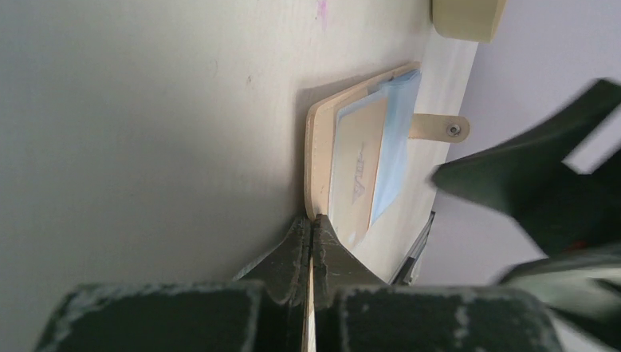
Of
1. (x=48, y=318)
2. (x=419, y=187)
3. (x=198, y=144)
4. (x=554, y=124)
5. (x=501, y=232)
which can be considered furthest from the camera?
(x=501, y=232)

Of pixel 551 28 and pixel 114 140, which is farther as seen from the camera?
pixel 551 28

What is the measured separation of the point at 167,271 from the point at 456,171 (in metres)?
0.170

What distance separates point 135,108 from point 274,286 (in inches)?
1.86

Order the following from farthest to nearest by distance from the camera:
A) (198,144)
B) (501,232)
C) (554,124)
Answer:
(501,232), (554,124), (198,144)

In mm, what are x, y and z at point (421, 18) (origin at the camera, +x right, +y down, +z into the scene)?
(75, -106, 231)

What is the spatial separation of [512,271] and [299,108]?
112 millimetres

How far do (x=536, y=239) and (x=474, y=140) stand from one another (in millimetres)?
507

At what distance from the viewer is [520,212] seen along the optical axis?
8.94 inches

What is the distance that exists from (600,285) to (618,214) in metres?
0.065

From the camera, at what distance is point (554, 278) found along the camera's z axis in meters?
0.140

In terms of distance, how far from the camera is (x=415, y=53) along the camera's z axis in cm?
24.2

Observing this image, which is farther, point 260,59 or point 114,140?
point 260,59

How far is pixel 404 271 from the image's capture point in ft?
1.657

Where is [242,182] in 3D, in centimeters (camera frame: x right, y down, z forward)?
(-2.1, 0.2, 10.7)

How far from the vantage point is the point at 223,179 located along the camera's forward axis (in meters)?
0.099

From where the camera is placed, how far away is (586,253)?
0.140 m

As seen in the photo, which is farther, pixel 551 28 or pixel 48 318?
pixel 551 28

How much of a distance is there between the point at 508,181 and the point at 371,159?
0.095 m

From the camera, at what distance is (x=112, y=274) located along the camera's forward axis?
2.96 inches

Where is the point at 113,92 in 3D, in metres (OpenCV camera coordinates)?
(-0.037, -0.016, 0.064)

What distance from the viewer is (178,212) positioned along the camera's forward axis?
0.286ft

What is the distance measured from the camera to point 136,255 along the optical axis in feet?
0.260
